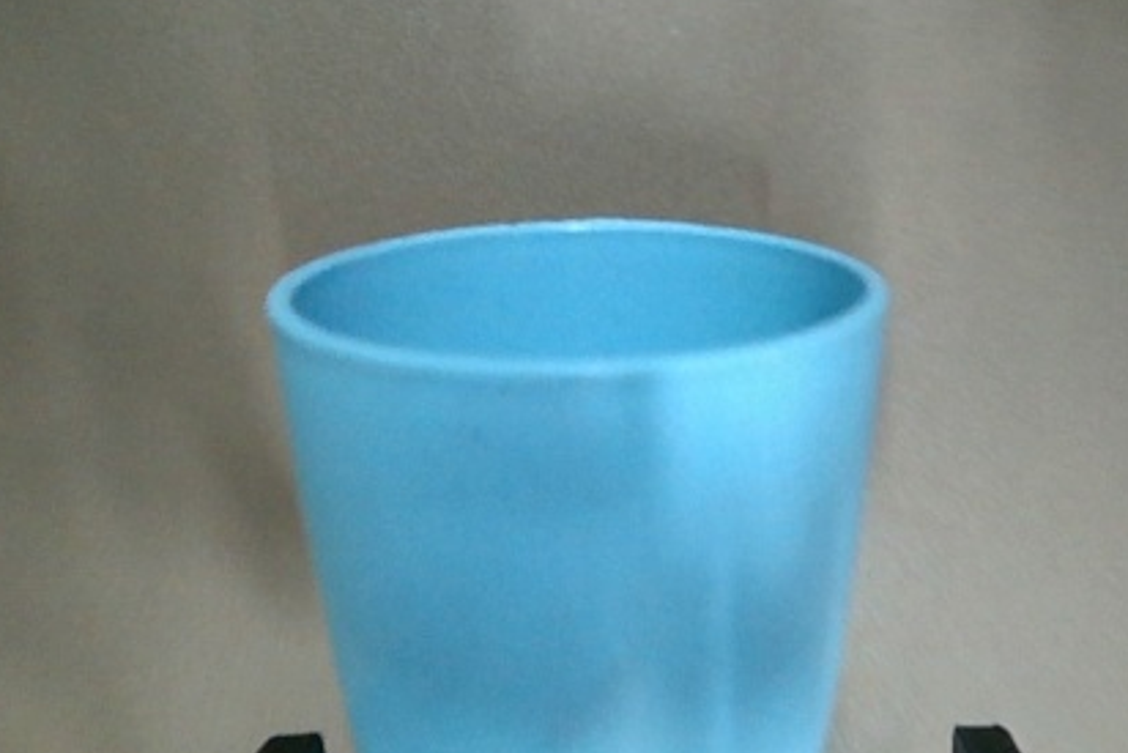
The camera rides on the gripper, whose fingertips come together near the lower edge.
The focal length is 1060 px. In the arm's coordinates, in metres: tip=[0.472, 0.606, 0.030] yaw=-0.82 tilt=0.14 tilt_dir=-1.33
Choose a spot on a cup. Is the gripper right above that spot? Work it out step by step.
Cup: pixel (584, 579)
Where the gripper would land: (643, 748)
Gap right in the picture ≈ -0.008 m
Gap up in the picture ≈ 0.043 m
Picture right, in the arm's axes = (cos(yaw), sin(yaw)) = (cos(-0.82), sin(-0.82)) = (0.682, -0.731)
Picture up, in the arm's axes = (-sin(yaw), cos(yaw)) = (0.731, 0.682)
Move = gap right × picture right + gap up × picture up = -0.008 × (0.682, -0.731) + 0.043 × (0.731, 0.682) = (0.026, 0.035) m
Target = tip + move = (0.472, 0.606) + (0.026, 0.035) = (0.498, 0.641) m
Distance to move = √(0.026² + 0.035²) = 0.044 m
Lined up (within 0.02 m)? 0.044 ≥ 0.02, so no
